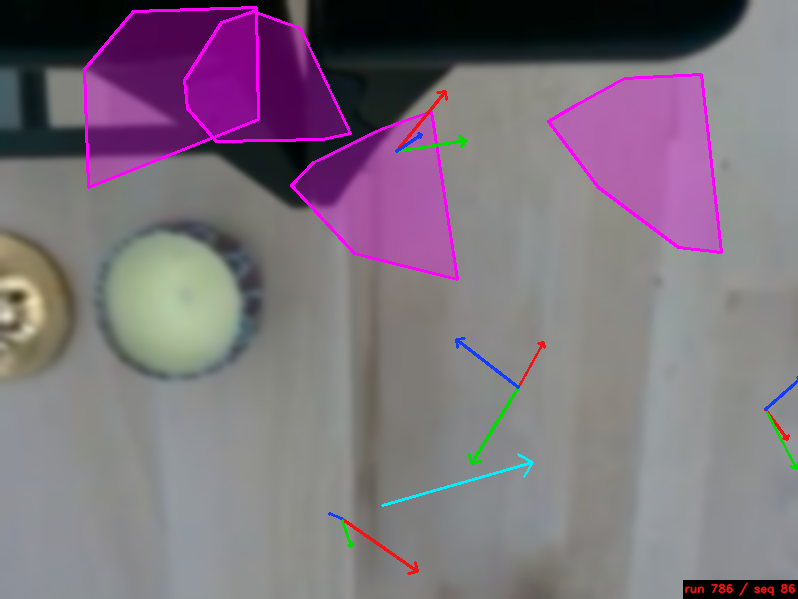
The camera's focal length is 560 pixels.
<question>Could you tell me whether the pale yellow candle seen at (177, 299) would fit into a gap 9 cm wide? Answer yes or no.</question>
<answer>Yes</answer>
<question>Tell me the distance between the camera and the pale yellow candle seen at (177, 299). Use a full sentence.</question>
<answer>The camera is 21.0 cm from the pale yellow candle seen at (177, 299).</answer>
